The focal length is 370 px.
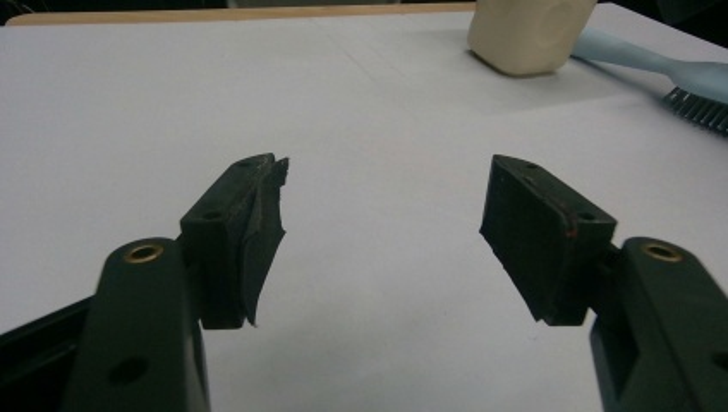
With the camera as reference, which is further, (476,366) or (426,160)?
(426,160)

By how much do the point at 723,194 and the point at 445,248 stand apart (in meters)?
0.216

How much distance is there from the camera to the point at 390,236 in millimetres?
186

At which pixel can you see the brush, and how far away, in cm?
(679, 81), 32.3 cm

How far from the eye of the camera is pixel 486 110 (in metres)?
0.296

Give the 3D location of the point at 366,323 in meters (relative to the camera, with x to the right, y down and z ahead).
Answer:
(0.002, 0.048, 0.150)

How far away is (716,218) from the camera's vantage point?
229 millimetres

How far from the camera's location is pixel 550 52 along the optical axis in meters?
0.335

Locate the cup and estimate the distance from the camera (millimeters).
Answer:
[527,33], 314 millimeters

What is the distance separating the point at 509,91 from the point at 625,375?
30.6 centimetres

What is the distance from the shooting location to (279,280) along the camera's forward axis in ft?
0.522

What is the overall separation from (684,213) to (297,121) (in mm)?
253

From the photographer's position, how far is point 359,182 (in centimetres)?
21.3

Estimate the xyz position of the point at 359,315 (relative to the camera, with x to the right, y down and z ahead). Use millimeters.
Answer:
(-1, 45, 152)

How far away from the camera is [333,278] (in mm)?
164

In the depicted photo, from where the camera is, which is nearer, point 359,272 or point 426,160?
point 359,272

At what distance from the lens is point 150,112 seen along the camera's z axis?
0.239m

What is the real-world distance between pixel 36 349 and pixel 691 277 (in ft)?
0.371

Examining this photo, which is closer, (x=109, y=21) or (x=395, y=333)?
(x=395, y=333)
